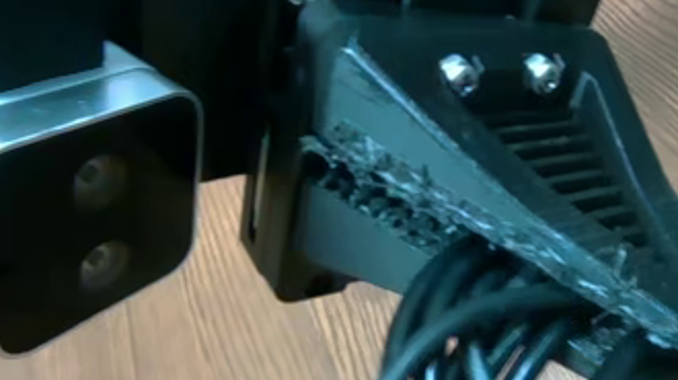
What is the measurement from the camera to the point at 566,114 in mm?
131

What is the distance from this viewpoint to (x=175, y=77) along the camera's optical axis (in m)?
0.13

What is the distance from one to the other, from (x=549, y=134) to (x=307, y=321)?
405mm

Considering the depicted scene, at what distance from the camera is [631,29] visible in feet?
1.37

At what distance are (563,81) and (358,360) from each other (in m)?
0.36

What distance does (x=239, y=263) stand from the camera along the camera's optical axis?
23.62 inches

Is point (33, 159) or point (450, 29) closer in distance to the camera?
point (33, 159)

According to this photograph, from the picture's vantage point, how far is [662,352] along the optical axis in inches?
3.83

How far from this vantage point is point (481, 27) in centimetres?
12.9

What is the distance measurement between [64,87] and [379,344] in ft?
1.22

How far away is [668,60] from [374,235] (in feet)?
1.10

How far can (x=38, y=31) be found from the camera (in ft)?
0.34

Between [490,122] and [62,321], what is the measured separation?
0.269ft

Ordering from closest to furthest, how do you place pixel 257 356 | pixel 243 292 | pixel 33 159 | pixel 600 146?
pixel 33 159
pixel 600 146
pixel 257 356
pixel 243 292

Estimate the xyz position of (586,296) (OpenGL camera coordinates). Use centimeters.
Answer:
(3.8, -1.6, -9.9)

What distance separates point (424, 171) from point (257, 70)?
0.160ft

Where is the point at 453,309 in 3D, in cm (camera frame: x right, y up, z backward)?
(1.8, -1.9, -10.4)

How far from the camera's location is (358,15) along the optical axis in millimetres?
120

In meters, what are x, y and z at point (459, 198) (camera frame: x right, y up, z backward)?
(0.020, -0.001, -0.109)

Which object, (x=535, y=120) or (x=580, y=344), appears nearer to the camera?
(x=580, y=344)

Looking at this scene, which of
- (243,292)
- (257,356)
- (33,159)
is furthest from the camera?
(243,292)

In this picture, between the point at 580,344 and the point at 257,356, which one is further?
the point at 257,356

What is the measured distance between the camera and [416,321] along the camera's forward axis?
110 millimetres
